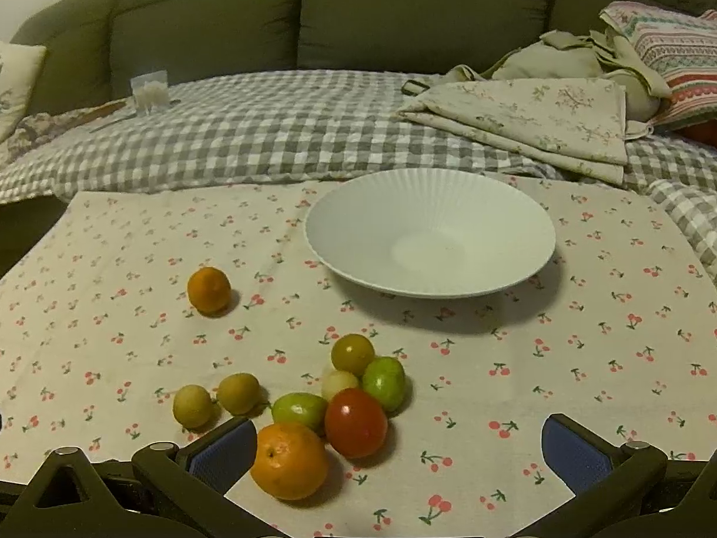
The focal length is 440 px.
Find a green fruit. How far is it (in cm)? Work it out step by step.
Pixel: (384, 382)
Opposite edges: (369, 363), (406, 401)
Span in pixels = √((406 - 369)² + (401 - 363)²) = 53 px
Real span ≈ 3.2 cm
Distance from the camera = focal length × real span / span in pixels = 440 × 3.2 / 53 = 26.6 cm
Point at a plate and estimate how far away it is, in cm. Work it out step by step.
Pixel: (341, 213)
Opposite edges: (304, 233), (555, 233)
Span in pixels = 555 - 304 = 251 px
Real span ≈ 21.2 cm
Distance from the camera = focal length × real span / span in pixels = 440 × 21.2 / 251 = 37.2 cm
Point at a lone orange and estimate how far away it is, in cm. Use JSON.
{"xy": [208, 290], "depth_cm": 32.5}
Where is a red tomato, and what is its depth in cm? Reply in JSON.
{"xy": [355, 422], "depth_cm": 22.6}
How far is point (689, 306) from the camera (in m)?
0.312
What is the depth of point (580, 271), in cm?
37.2
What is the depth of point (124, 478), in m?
0.075
